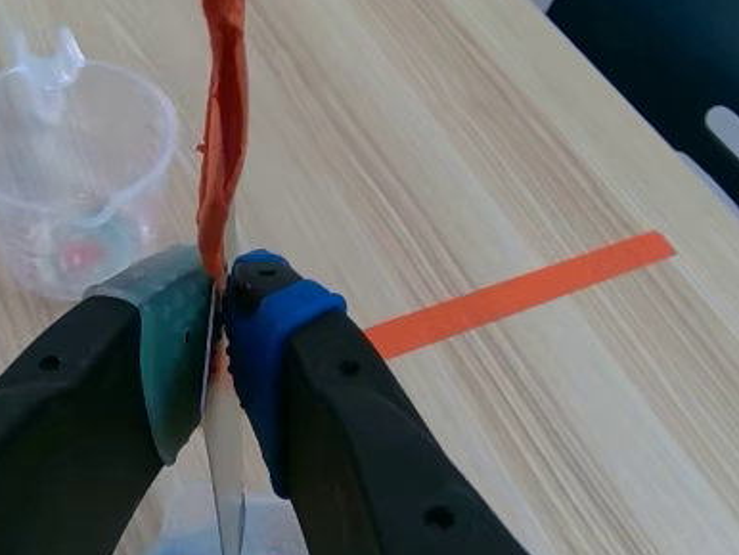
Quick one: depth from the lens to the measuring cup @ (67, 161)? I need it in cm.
~40.3 centimeters.
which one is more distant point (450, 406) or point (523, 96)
Point (523, 96).
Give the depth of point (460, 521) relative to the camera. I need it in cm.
~6.7 centimeters.
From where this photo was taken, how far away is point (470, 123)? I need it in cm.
~49.4 centimeters.
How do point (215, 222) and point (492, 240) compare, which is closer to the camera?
Point (215, 222).
